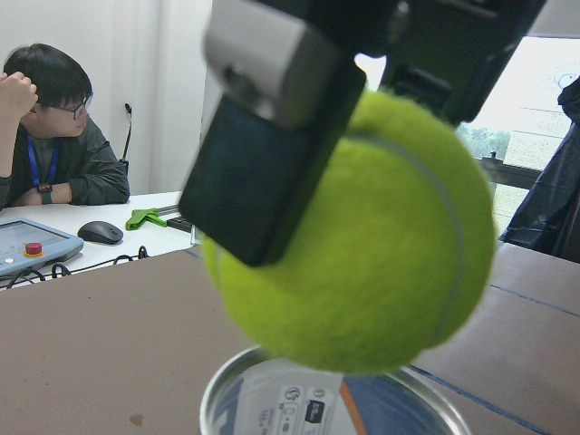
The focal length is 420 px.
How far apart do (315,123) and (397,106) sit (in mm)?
34

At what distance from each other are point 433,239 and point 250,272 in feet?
0.141

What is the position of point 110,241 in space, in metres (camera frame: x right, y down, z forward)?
(-0.434, 0.052, 1.014)

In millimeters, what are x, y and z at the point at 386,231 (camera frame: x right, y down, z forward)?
(21, 3, 94)

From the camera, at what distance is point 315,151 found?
0.259 ft

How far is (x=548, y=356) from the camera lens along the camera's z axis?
23.19 inches

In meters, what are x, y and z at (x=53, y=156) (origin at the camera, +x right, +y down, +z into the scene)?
(-0.716, -0.192, 1.268)

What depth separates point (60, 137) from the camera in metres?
1.272

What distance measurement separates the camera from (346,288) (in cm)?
9.5

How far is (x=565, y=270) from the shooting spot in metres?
1.002

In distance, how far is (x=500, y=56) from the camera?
4.92 inches

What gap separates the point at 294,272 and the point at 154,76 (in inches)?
104.30

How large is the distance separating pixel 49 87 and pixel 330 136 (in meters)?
1.271

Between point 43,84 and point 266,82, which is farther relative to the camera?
point 43,84

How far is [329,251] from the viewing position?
0.306 ft

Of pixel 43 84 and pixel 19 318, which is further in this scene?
pixel 43 84

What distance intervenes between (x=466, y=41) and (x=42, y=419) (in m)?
0.421

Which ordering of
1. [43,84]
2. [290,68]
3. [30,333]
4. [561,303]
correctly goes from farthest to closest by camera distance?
[43,84], [561,303], [30,333], [290,68]

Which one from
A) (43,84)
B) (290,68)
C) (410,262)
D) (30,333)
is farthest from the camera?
(43,84)

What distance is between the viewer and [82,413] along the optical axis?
1.223 ft

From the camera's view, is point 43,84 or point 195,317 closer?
point 195,317

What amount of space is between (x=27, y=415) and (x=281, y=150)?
404 millimetres

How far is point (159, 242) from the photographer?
107.6cm
